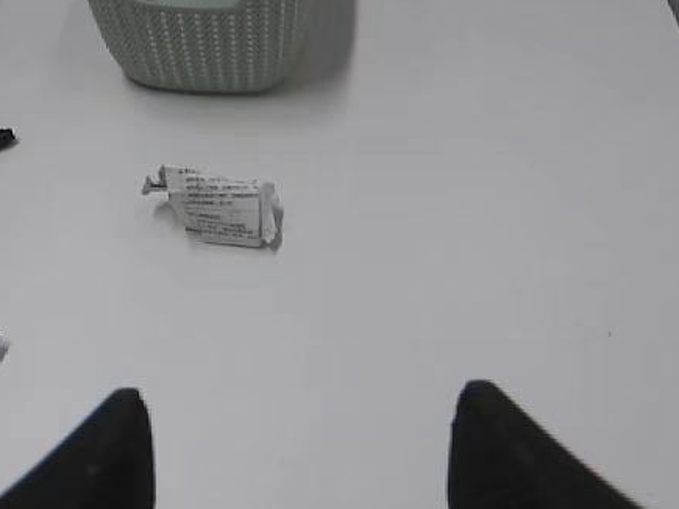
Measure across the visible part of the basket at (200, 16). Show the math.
True size ≈ 13.6 cm
Edge pixels: (94, 15), (309, 15)
Size in pixels = 309 − 94 = 215 px
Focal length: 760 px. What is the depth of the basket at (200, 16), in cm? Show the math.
Depth = focal length × true size ÷ size in pixels = 760 × 13.6 ÷ 215 = 48.1 cm
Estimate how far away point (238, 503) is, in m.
0.354
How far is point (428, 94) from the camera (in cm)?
53.4
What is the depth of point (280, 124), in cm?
51.4
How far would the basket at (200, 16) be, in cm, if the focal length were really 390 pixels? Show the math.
Depth = focal length × true size ÷ size in pixels = 390 × 13.6 ÷ 215 = 24.7 cm
